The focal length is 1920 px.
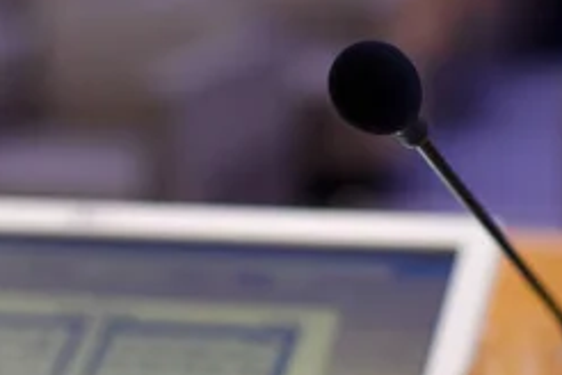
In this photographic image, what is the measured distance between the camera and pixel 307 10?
507cm

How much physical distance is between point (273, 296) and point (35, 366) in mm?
158

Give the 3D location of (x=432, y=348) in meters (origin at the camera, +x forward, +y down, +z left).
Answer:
(1.14, 0.10, -0.09)

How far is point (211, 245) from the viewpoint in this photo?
1.25m

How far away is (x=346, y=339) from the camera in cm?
117

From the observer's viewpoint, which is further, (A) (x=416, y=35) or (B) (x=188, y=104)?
(A) (x=416, y=35)

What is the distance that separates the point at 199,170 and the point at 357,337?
9.25ft

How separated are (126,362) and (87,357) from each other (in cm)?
3

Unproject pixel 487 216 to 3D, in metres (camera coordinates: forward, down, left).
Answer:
(1.12, 0.02, -0.12)

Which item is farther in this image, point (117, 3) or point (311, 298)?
point (117, 3)

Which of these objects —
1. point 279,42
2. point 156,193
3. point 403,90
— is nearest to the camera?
point 403,90

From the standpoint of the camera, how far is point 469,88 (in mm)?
6301

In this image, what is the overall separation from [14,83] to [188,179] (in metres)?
0.71

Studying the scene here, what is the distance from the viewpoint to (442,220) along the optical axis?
121 cm

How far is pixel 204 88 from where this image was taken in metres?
3.99

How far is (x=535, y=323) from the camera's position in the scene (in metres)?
1.51

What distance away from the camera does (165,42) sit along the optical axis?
435 cm

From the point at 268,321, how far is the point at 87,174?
278cm

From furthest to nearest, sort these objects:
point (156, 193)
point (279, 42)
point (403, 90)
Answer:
1. point (279, 42)
2. point (156, 193)
3. point (403, 90)

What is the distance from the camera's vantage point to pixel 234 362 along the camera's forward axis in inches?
47.1

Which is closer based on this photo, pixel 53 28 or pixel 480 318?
pixel 480 318

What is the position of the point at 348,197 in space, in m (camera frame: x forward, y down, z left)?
(5.26, 0.03, -0.18)

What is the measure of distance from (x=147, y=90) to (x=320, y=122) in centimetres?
97
